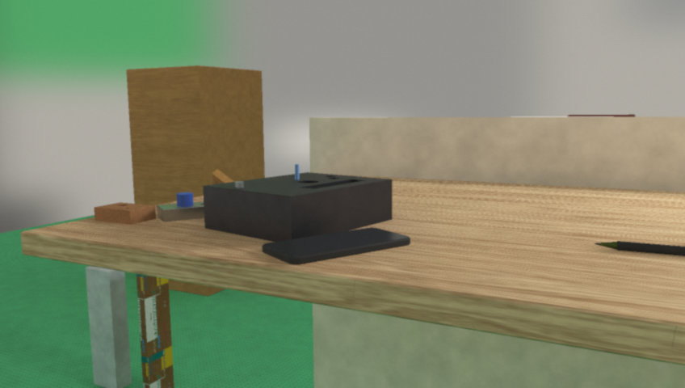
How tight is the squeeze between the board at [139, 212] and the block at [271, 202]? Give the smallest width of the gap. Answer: 104 millimetres.
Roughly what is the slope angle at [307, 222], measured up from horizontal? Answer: 90°.
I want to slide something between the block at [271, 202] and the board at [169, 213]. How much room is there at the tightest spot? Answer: 47 millimetres.
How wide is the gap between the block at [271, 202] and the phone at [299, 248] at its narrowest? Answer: 5 millimetres.
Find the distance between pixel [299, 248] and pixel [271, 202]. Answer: 85 millimetres.
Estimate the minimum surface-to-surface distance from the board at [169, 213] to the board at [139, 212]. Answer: 4 millimetres.
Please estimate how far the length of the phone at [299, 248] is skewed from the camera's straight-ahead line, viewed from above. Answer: 56°.
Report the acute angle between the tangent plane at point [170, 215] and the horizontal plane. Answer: 90°.
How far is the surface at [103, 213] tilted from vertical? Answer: 0°.
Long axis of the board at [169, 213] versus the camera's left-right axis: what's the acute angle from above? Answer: 27°.
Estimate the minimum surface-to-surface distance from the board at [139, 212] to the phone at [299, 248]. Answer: 244 millimetres.
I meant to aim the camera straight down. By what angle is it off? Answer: 82°.
